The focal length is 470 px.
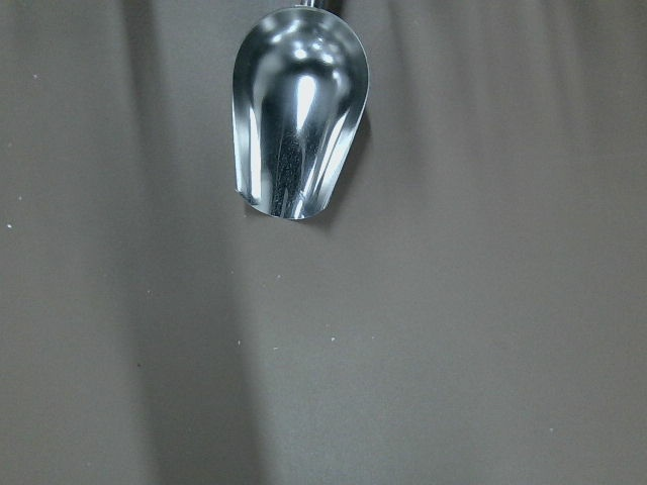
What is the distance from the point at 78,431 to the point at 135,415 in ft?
0.15

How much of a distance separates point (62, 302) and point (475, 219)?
328 mm

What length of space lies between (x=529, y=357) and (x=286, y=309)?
19.3 cm

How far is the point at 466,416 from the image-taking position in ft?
1.20

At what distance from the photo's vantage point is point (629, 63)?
36.7 cm

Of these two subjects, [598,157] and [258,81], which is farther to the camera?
[598,157]

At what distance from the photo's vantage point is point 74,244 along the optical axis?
363 mm

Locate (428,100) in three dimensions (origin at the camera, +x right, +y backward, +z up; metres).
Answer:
(0.081, -0.366, 0.110)

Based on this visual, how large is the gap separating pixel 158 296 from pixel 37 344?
0.329ft

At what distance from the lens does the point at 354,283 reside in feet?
1.20

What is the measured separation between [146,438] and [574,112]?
420 mm

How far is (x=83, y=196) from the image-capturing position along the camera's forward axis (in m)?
0.36

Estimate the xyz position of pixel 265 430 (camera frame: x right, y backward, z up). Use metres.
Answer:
(-0.046, -0.363, -0.148)

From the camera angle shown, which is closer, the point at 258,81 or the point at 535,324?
the point at 258,81

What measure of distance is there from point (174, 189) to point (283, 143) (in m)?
0.10

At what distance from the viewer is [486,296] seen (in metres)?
0.36

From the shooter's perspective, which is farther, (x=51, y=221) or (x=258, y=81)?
(x=51, y=221)

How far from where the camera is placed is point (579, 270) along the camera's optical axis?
14.41 inches

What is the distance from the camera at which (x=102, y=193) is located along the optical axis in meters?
0.36

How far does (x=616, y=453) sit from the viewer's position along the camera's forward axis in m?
0.37

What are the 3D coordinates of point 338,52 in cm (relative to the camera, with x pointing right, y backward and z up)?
(0.9, -32.8, 13.3)
